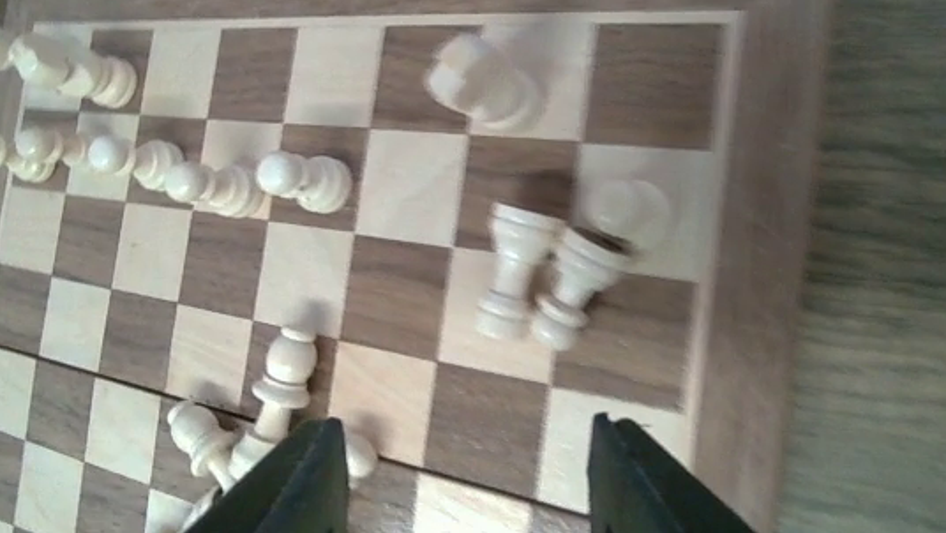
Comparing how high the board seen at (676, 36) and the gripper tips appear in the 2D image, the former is higher.
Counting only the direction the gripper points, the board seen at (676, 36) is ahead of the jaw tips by 3.7 inches.
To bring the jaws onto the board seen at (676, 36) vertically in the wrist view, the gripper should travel 1.6 inches up.
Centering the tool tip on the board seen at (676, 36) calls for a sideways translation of 2.0 inches right.
